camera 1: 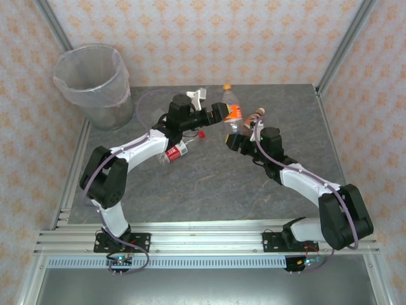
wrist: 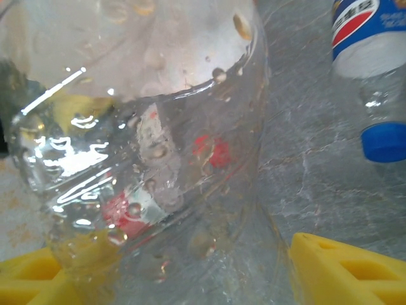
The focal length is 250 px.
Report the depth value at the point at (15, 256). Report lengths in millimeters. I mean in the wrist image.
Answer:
615
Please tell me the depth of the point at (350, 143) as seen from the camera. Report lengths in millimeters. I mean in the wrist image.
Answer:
223
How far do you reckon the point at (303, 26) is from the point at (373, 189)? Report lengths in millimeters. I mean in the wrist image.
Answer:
238
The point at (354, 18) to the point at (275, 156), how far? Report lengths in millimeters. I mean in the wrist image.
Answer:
143
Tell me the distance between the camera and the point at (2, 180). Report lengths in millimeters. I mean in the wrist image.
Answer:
600
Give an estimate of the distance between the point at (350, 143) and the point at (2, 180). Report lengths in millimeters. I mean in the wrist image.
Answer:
737
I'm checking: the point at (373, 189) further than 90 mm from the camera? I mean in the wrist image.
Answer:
yes
